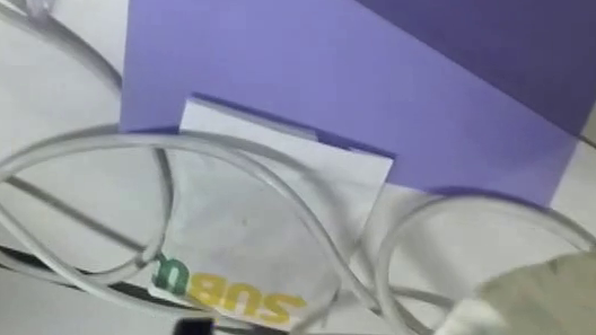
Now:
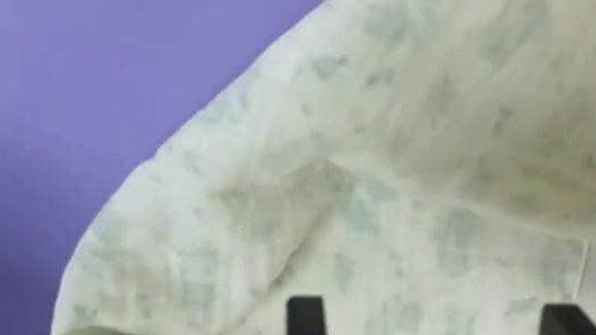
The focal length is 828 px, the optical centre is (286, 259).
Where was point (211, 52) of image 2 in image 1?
out of view
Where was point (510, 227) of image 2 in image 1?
out of view
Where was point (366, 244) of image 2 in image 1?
out of view
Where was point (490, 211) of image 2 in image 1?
out of view
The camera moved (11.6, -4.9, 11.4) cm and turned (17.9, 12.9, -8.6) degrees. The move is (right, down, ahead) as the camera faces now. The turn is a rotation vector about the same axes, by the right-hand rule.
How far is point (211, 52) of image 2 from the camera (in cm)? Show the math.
Match in image 1: out of view, so can't triangulate
Depth ~ 29.4 cm
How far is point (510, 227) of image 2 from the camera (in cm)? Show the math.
Match in image 1: out of view, so can't triangulate
Depth ~ 30.1 cm
